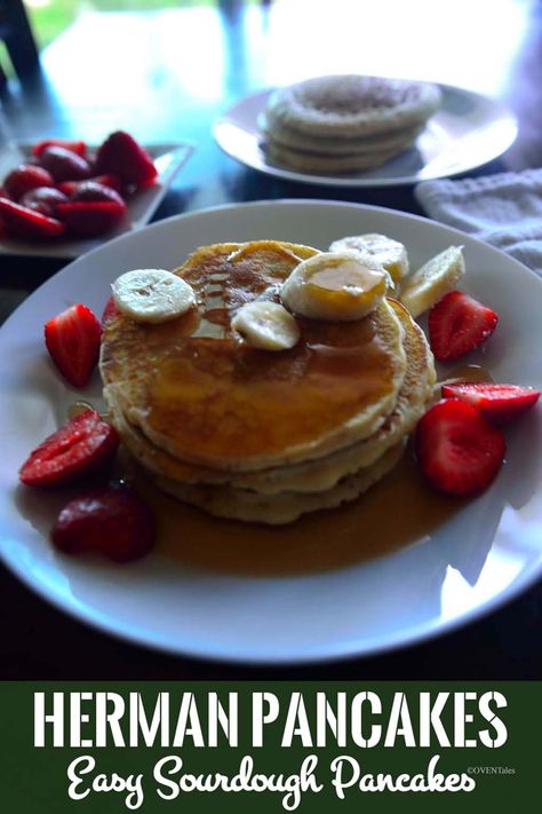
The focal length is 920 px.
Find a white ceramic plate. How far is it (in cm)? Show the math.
Pixel: (427, 160)
Edges: (221, 144), (513, 137)
Span in pixels = √((513 − 221)² + (144 − 137)²) = 292 px
Physical span ≈ 16.7 cm
Distance from the camera = focal length × physical span / span in pixels = 920 × 16.7 / 292 = 52.6 cm
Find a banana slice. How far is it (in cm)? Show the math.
Pixel: (335, 286)
Edges: (280, 293), (390, 281)
Span in pixels = √((390 − 280)² + (293 − 281)²) = 111 px
Physical span ≈ 3.9 cm
Distance from the camera = focal length × physical span / span in pixels = 920 × 3.9 / 111 = 32.3 cm
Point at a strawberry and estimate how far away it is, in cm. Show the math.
Pixel: (105, 524)
Edges: (53, 527), (153, 523)
Span in pixels = √((153 − 53)² + (527 − 523)²) = 100 px
Physical span ≈ 3.2 cm
Distance from the camera = focal length × physical span / span in pixels = 920 × 3.2 / 100 = 29.4 cm
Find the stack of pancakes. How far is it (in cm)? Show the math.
Pixel: (263, 396)
Edges: (103, 378), (423, 410)
Span in pixels = √((423 − 103)² + (410 − 378)²) = 322 px
Physical span ≈ 10.9 cm
Distance from the camera = focal length × physical span / span in pixels = 920 × 10.9 / 322 = 31.1 cm
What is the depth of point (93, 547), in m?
0.291
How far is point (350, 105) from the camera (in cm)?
51.9
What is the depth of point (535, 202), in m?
0.452
